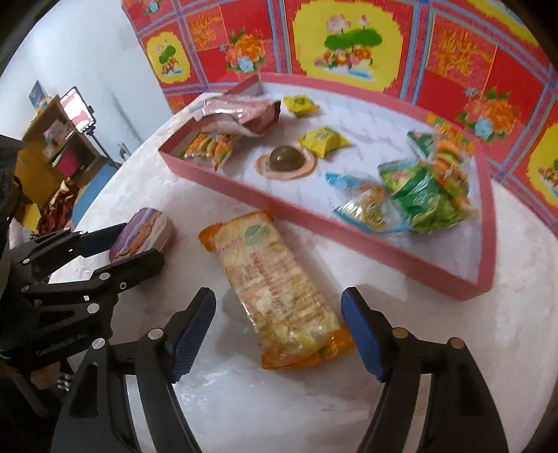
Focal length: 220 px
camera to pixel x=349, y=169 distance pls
16.5 centimetres
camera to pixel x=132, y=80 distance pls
32.4 centimetres
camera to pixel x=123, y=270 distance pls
10.6 centimetres
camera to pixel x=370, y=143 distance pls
17.8 centimetres
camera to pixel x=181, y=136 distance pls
18.0 centimetres
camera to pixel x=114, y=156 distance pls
86.1 centimetres
